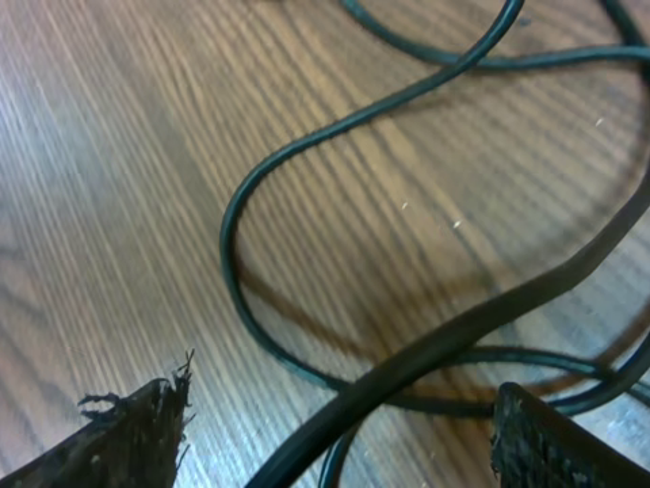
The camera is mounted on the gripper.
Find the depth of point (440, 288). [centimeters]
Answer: ~14.7 cm.
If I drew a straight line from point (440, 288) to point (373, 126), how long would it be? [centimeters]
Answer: ~6.7 cm.
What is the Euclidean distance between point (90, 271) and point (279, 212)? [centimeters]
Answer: ~8.9 cm.
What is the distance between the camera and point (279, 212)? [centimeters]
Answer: ~17.2 cm.
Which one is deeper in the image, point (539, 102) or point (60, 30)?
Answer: Point (60, 30).
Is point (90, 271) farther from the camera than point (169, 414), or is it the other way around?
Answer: Point (90, 271).
